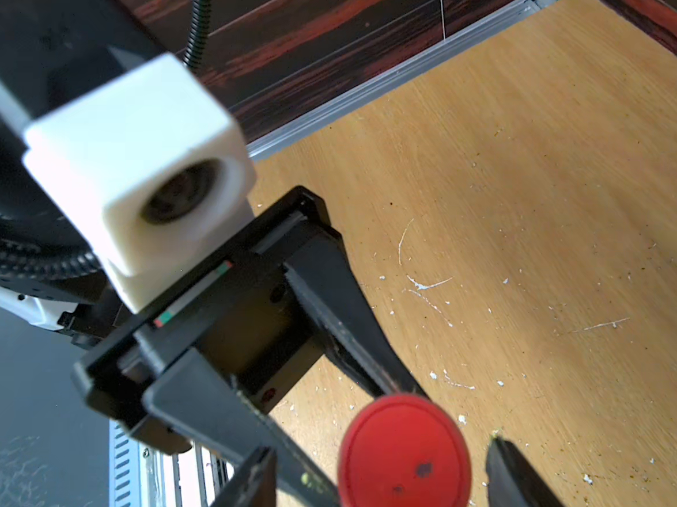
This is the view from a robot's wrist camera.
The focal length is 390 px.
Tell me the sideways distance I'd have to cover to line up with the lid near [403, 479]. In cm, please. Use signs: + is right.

0.7

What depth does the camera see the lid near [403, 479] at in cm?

9.4

